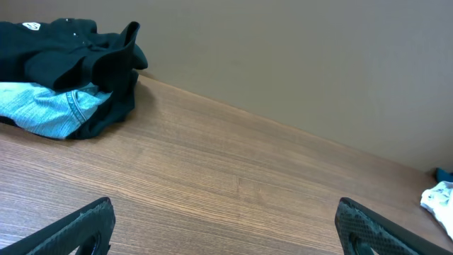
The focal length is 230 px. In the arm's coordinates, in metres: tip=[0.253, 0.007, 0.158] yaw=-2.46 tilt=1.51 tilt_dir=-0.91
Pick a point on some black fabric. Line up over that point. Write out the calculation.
Black fabric: at (61, 57)
Going straight down, the gripper lands: below the image
Error right in the image: about -0.226 m
Error up in the image: about 0.270 m
Image right, in the arm's axes = (cos(yaw), sin(yaw)) = (cos(-2.46), sin(-2.46)) = (-0.777, -0.630)
Image up, in the arm's axes = (-sin(yaw), cos(yaw)) = (0.630, -0.777)
Move = error right * image right + error up * image up = -0.226 * (-0.777, -0.630) + 0.270 * (0.630, -0.777) = (0.346, -0.067) m
Target = tip + move = (0.253, 0.007) + (0.346, -0.067) = (0.599, -0.060) m
Distance to move = sqrt(0.346^2 + (-0.067)^2) = 0.352 m
Lined up already (within 0.02 m)? 0.352 >= 0.02, so no
